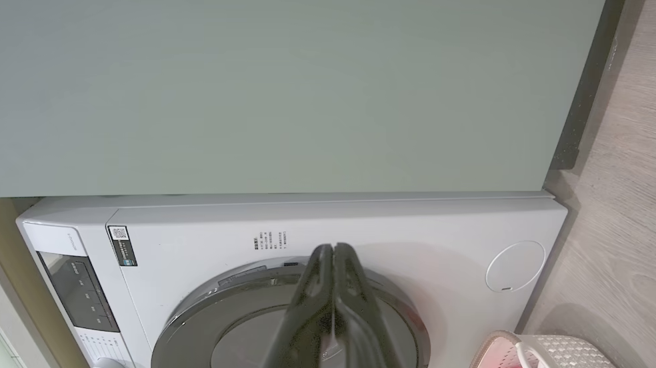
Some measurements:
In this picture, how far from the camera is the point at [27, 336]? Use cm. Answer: I'd estimate 50.1 centimetres.
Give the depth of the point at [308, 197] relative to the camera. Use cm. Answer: Approximately 50.0 centimetres.
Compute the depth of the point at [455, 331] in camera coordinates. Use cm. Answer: The depth is 61.8 centimetres.
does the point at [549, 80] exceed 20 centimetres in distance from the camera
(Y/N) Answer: Y
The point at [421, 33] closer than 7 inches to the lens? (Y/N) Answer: N
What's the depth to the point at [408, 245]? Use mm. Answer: Around 521 millimetres.
